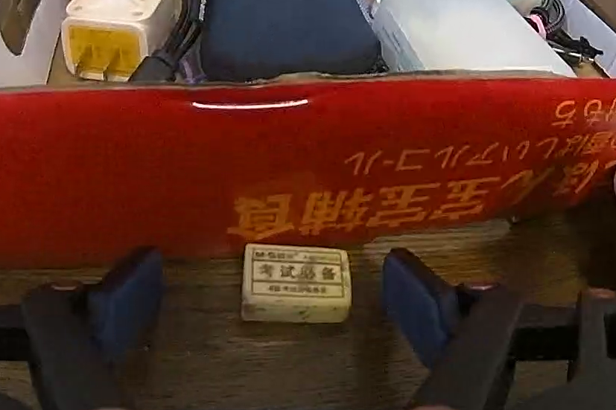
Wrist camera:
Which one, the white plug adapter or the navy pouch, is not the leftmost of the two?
the navy pouch
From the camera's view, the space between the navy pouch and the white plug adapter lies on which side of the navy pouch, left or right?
left
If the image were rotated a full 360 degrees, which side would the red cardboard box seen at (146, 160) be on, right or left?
left
